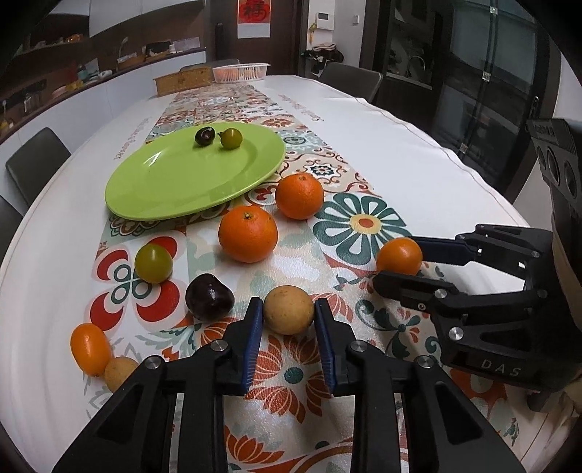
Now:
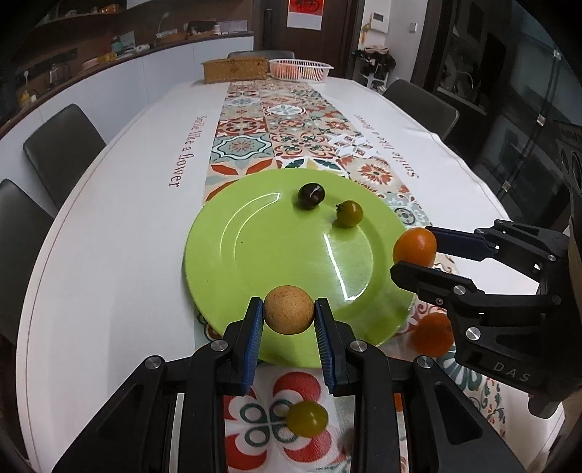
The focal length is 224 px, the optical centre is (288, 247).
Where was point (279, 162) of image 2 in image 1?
hidden
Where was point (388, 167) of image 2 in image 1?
[292, 117]
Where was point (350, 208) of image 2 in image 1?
[228, 132]
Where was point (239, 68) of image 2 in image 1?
[185, 78]
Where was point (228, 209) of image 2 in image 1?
[144, 155]
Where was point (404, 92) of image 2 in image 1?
[336, 71]
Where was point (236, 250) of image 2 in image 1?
[144, 175]
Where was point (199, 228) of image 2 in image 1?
[121, 167]
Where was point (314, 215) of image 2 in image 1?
[206, 148]
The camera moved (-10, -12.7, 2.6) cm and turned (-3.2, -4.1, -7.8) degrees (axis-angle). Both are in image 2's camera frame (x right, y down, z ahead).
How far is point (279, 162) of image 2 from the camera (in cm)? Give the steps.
Match in image 1: hidden, so can't triangulate
Estimated depth ≈ 31.4 cm
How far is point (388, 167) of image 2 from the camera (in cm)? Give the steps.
Match in image 1: (292, 117)
Lens distortion: too large to triangulate
Estimated depth ≈ 33.6 cm
